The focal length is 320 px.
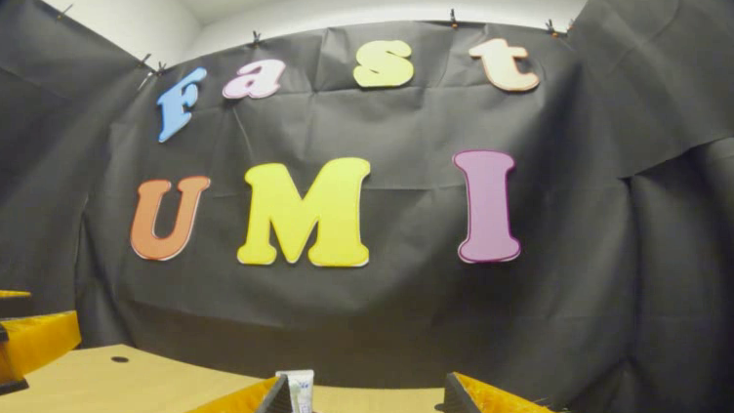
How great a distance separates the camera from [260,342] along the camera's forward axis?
2.273 feet

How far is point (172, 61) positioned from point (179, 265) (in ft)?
4.903

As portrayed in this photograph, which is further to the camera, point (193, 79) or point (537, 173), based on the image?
point (193, 79)

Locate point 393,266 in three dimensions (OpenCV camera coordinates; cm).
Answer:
(6.3, 15.6, 71.3)

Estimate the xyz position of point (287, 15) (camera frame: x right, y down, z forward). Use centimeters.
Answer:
(-45.9, -128.6, 146.8)

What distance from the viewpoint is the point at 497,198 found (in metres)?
0.703

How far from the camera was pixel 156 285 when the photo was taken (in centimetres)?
77.0

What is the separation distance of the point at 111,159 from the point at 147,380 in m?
1.052

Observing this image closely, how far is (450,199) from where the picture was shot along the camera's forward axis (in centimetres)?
72.8

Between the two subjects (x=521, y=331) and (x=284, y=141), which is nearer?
(x=521, y=331)

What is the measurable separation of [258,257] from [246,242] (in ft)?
0.199

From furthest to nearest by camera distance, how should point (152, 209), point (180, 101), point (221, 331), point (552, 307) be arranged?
point (180, 101)
point (152, 209)
point (221, 331)
point (552, 307)

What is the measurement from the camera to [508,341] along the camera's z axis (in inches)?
24.56

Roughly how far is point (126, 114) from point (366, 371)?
1577mm

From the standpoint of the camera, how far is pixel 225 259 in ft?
2.555

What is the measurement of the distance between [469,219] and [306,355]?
548 millimetres

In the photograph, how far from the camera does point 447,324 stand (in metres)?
0.661

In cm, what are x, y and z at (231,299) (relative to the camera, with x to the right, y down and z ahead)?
(-35.5, 26.5, 72.8)

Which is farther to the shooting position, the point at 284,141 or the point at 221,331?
the point at 284,141

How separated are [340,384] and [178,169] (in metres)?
0.926

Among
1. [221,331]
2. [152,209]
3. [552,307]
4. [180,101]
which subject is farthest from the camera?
[180,101]

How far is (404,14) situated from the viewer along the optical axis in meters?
1.242

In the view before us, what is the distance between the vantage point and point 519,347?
611mm
